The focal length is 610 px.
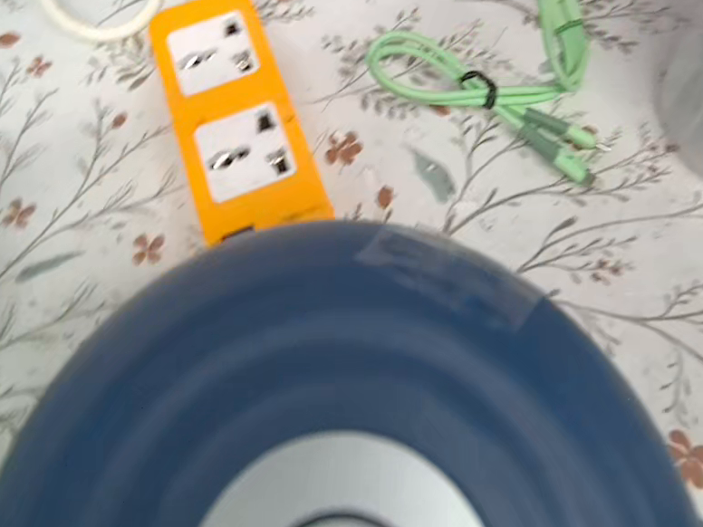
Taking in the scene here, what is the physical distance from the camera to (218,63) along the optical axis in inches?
9.69

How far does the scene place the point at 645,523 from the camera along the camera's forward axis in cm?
6.5

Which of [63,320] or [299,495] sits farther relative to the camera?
[63,320]

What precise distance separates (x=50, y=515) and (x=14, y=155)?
25.4 centimetres

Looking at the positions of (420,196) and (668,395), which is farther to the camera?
(420,196)

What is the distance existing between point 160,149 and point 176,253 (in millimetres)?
48

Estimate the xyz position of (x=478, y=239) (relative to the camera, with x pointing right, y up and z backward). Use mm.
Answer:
(51, 10, -249)

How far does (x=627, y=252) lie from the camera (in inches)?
9.62

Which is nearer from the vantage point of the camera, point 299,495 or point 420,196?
point 299,495

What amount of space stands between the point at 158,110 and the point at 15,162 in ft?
0.22

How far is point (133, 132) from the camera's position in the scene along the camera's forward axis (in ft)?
0.90

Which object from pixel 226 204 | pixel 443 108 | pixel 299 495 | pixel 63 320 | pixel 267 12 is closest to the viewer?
pixel 299 495

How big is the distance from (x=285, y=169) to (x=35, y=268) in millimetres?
113

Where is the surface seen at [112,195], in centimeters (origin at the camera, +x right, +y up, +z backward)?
(-10.4, 2.9, -26.3)

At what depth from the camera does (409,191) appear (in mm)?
257

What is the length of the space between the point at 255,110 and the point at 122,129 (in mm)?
75

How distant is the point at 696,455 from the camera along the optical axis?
0.22 metres

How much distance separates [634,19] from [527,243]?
0.12 meters

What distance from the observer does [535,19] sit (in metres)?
0.28

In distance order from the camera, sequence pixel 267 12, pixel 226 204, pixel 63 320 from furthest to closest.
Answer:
pixel 267 12, pixel 63 320, pixel 226 204

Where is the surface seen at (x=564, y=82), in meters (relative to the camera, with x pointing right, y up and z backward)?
(0.097, 0.078, -0.270)

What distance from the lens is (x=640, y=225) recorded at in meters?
0.25

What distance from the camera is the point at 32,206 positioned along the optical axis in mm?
264
